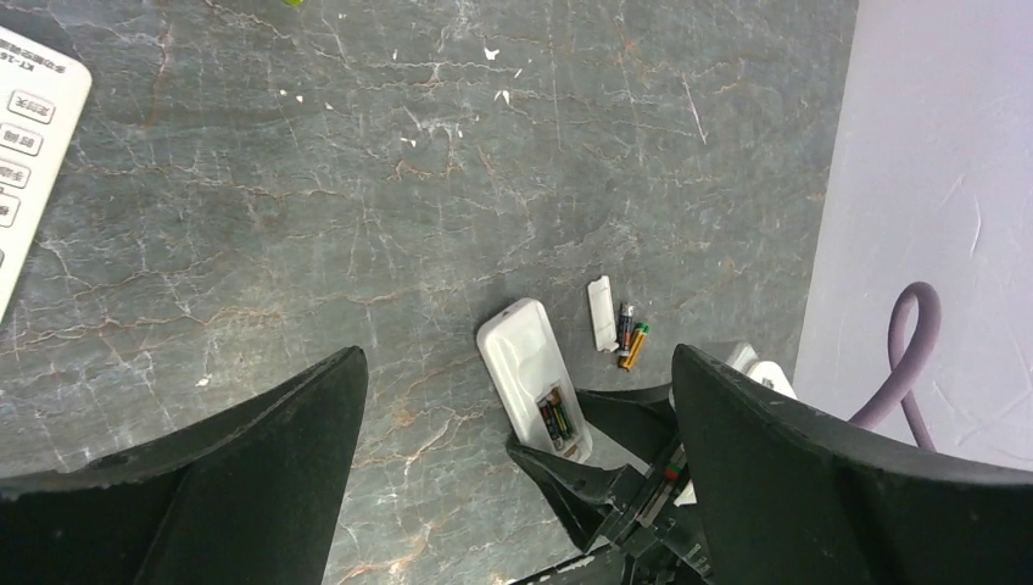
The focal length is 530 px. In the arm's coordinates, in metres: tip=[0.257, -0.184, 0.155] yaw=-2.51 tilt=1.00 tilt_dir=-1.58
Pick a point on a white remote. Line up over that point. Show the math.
White remote: at (44, 79)
Where the gripper would land: (314, 301)
Error right in the picture ≈ -0.090 m
Error up in the picture ≈ 0.084 m
Picture right, in the arm's axes = (cos(yaw), sin(yaw)) = (cos(-2.51), sin(-2.51)) = (-0.807, -0.590)
Picture up, in the arm's axes = (-sin(yaw), cos(yaw)) = (0.590, -0.807)
Move = error right × picture right + error up × picture up = -0.090 × (-0.807, -0.590) + 0.084 × (0.590, -0.807) = (0.122, -0.015) m
Goal = tip + move = (0.257, -0.184) + (0.122, -0.015) = (0.379, -0.199) m
Length of the move = √(0.122² + (-0.015)²) = 0.123 m
Already lined up (within 0.02 m)? 0.123 ≥ 0.02, so no
